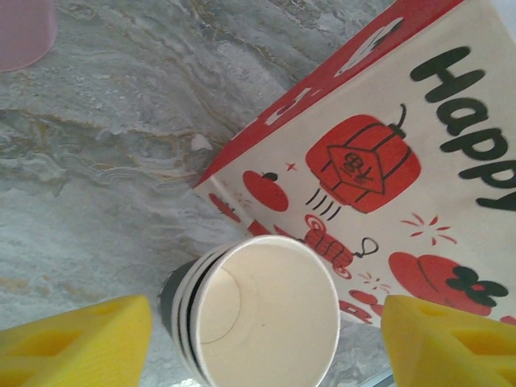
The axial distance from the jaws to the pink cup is 226 mm.
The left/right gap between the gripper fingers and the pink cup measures 199 mm to the left.
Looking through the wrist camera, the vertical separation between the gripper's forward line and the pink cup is 90 mm up.
